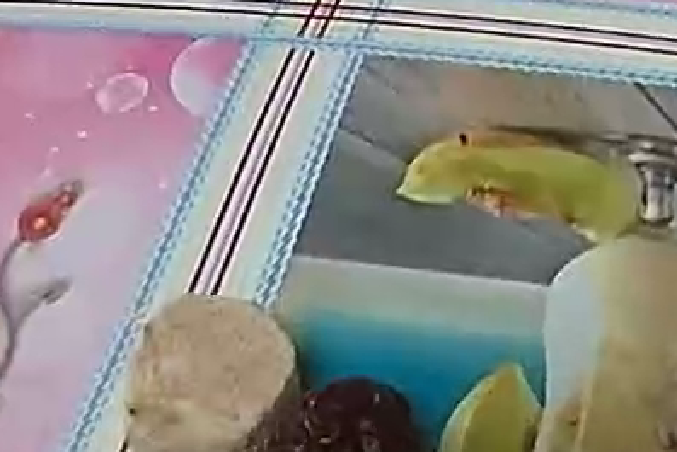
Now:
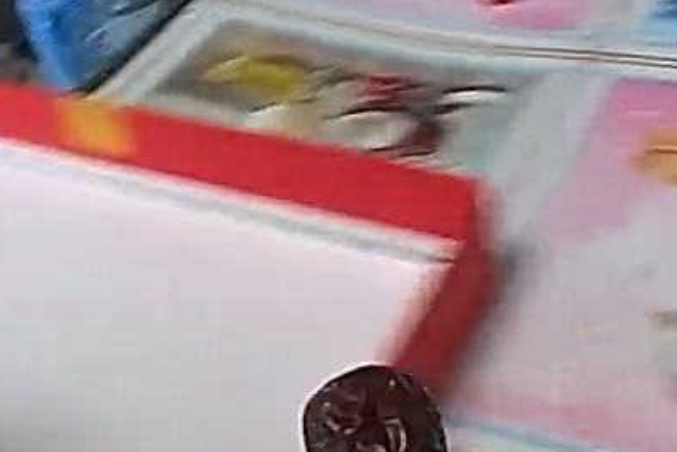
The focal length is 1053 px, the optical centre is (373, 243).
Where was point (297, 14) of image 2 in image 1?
out of view
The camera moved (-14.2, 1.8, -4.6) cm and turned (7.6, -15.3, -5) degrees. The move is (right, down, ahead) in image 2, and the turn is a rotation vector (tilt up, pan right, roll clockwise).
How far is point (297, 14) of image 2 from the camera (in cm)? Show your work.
Same point in image 1: out of view, so can't triangulate
Depth ≈ 36.2 cm
